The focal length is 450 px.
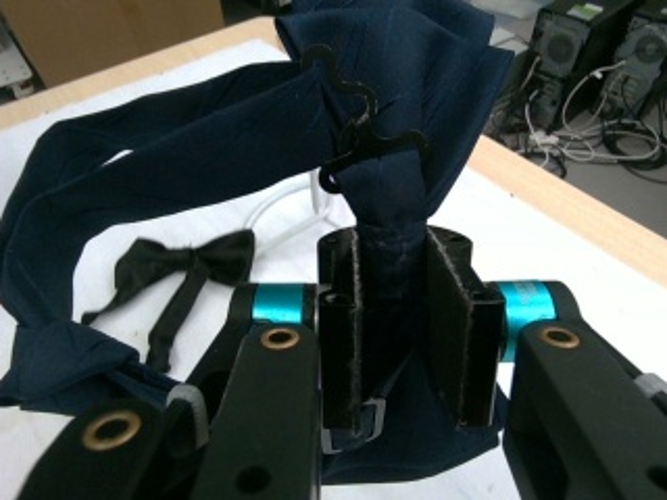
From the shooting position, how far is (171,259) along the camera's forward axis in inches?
12.80

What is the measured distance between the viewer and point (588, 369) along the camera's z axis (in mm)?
60

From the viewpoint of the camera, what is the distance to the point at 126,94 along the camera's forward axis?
49.4 centimetres

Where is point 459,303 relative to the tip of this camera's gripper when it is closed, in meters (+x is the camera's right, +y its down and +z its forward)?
(0.010, 0.003, -0.034)

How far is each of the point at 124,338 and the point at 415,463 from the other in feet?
0.846

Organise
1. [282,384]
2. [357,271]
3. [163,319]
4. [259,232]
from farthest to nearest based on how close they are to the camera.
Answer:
[259,232] > [163,319] > [357,271] > [282,384]

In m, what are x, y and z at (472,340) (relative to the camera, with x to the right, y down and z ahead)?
(0.023, 0.015, 0.075)

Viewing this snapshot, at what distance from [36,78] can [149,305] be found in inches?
70.23

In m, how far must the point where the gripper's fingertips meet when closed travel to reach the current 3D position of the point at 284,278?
0.220

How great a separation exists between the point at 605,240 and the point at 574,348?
356 mm

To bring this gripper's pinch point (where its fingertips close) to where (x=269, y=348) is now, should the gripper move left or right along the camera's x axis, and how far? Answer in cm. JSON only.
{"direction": "left", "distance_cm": 2.1}

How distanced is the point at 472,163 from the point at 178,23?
68.46 inches

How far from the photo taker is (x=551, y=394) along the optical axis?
0.188ft

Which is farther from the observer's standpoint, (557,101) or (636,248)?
(557,101)

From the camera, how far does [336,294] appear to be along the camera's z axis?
0.080 metres

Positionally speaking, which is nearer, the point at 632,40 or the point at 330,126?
the point at 330,126

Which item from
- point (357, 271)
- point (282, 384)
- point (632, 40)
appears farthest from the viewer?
point (632, 40)

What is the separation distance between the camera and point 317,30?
0.085 m

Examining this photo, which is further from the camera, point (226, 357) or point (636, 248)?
point (636, 248)

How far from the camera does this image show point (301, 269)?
1.088ft

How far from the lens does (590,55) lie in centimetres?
131.2

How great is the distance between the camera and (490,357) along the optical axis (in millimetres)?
76

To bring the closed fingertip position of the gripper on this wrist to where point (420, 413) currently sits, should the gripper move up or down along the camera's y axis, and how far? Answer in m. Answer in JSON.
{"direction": "down", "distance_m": 0.029}

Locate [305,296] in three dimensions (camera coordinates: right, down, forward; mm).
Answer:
(-5, 9, 83)

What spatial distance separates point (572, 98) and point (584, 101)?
0.086 m

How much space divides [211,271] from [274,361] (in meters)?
0.270

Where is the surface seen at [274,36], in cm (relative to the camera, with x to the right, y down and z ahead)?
(-7.7, -27.9, 59.1)
